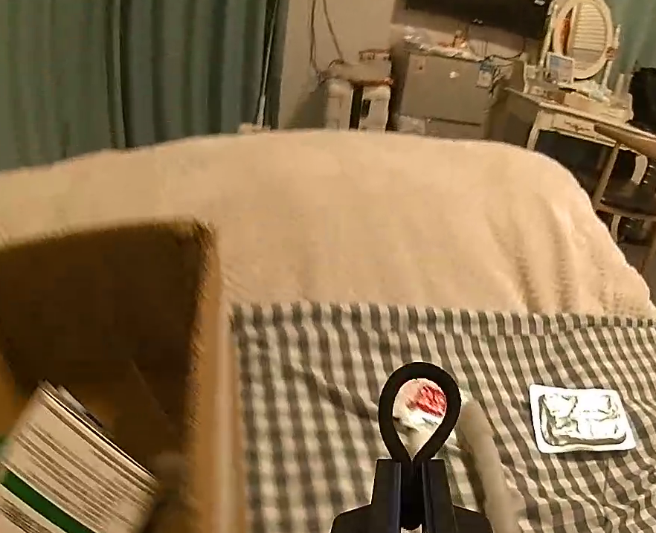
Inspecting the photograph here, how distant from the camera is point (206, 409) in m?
0.18

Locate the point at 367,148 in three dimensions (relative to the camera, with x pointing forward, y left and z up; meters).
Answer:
(0.639, -0.051, 0.170)

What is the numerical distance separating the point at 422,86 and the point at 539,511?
1834 millimetres

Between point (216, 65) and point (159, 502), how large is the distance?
2.26m

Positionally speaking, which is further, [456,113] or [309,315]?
[456,113]

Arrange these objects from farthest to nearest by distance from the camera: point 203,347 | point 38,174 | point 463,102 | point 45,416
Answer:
1. point 463,102
2. point 38,174
3. point 203,347
4. point 45,416

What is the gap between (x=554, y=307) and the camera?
0.47m

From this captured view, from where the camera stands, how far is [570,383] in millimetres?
378

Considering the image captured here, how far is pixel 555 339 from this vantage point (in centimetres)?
42.2

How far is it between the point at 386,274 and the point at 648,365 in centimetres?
30.0

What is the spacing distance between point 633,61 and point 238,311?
8.587 feet

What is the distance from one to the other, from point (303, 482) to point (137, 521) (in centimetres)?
14.0

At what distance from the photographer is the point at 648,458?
0.30 meters

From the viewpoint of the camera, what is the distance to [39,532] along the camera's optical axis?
0.14 m

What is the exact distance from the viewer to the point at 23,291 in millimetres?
301

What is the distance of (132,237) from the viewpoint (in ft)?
0.97

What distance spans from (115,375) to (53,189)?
35.5 centimetres

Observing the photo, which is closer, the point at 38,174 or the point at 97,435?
the point at 97,435

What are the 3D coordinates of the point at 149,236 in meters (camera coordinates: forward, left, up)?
(0.299, 0.123, 0.024)

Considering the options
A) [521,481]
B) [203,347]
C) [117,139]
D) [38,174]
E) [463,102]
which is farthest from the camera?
[117,139]

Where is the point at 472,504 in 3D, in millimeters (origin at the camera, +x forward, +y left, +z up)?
(282, -101, -169)

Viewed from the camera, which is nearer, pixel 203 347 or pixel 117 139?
pixel 203 347

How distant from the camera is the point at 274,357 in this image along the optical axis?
387mm
